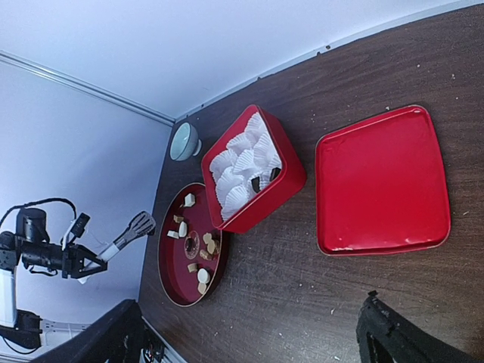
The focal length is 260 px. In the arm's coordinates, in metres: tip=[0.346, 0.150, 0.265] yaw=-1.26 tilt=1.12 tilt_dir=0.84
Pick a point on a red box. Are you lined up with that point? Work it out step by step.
Red box: pixel (290, 181)
Spot straight below the gripper: (403, 291)
Error right in the picture: about -0.128 m
Error up in the picture: about 0.182 m
Picture right, in the arm's axes = (cos(yaw), sin(yaw)) = (cos(-1.26), sin(-1.26)) = (0.306, -0.952)
Picture up, in the arm's axes = (-sin(yaw), cos(yaw)) = (0.952, 0.306)
Move = error right * picture right + error up * picture up = -0.128 * (0.306, -0.952) + 0.182 * (0.952, 0.306) = (0.134, 0.178) m
Goal = tip + move = (0.346, 0.150) + (0.134, 0.178) = (0.480, 0.328) m
Distance to move = sqrt(0.134^2 + 0.178^2) = 0.223 m
Lined up (within 0.02 m)? 0.223 >= 0.02, so no
